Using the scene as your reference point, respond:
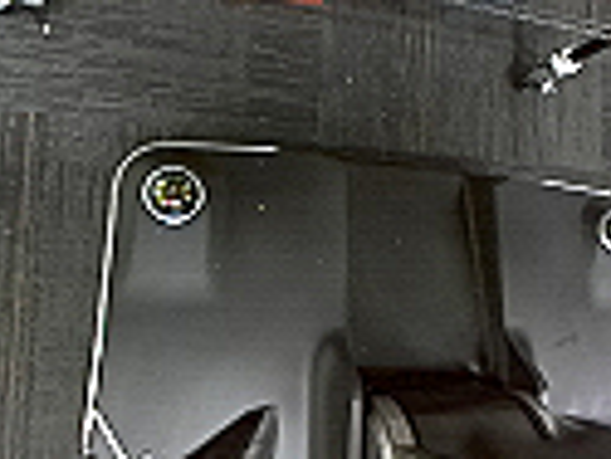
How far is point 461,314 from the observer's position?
50.8 centimetres

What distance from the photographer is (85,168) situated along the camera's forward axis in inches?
25.81

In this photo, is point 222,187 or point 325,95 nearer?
point 222,187

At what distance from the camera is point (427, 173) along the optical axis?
1.807 feet

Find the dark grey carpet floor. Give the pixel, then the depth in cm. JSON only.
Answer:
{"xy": [12, 246], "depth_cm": 62.3}

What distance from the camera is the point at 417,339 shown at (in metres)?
0.488

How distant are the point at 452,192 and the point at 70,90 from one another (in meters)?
0.560

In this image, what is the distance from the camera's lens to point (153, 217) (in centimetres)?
41.6

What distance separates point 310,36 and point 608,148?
68.1 cm

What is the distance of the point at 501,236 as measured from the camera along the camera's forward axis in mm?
511

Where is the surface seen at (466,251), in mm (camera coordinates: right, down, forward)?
(200, 27, 532)

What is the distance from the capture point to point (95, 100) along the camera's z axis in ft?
2.188

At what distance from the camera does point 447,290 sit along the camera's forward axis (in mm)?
511

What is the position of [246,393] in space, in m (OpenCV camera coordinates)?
(-0.055, 0.154, 0.411)

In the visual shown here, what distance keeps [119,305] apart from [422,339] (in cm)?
31.7

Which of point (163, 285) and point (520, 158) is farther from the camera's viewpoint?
point (520, 158)

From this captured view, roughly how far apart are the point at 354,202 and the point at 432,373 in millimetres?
215
